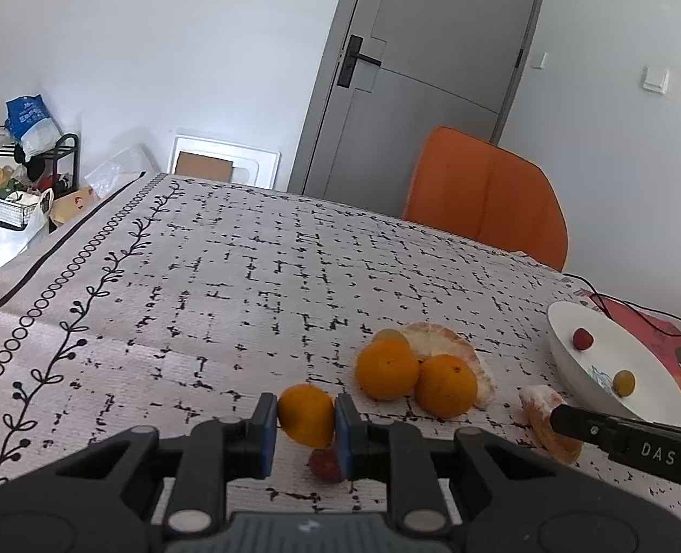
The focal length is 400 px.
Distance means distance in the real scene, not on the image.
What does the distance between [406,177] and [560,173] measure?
711mm

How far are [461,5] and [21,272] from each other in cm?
186.3

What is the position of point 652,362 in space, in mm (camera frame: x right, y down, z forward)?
(375, 91, 363)

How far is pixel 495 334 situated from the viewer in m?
0.364

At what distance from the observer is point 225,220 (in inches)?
16.13

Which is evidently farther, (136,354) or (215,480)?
(136,354)

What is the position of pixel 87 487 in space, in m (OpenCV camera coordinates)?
(-0.047, 0.039, 0.056)

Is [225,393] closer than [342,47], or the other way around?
[225,393]

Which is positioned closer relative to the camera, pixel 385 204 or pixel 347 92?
pixel 347 92

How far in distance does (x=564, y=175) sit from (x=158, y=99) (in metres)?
1.649

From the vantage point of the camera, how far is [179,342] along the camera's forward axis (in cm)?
22.9

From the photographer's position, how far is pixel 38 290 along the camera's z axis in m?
0.224

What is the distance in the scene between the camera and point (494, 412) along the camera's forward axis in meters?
0.265

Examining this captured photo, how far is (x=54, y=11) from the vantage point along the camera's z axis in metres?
1.150

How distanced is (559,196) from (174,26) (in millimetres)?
1656

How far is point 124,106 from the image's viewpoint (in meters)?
1.456

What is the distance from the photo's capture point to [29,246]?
4.085 feet
